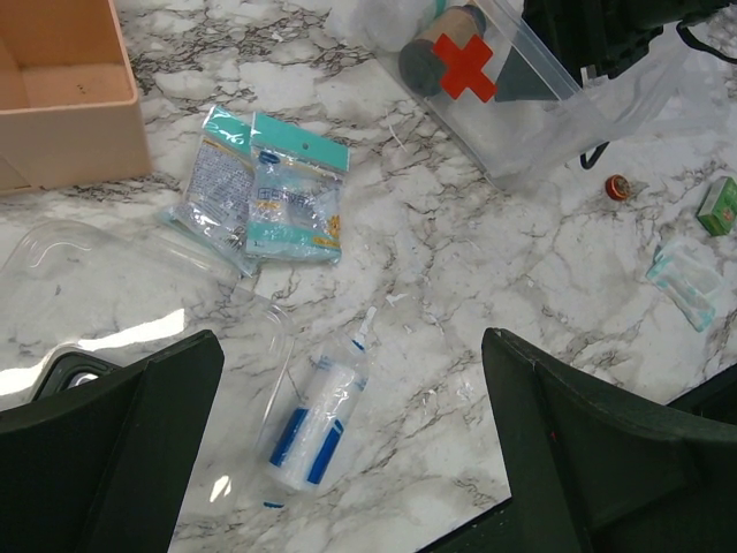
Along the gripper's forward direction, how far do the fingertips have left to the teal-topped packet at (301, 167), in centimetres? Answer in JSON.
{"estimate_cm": 18.5}
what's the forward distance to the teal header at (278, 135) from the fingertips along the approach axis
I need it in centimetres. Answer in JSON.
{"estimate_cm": 19.7}
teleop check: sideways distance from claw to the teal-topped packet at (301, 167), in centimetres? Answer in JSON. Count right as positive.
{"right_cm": -4.2}
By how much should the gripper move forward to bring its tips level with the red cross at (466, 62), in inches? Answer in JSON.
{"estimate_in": 9.6}
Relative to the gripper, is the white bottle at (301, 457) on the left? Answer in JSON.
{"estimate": true}
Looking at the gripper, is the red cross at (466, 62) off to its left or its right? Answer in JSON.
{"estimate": "right"}
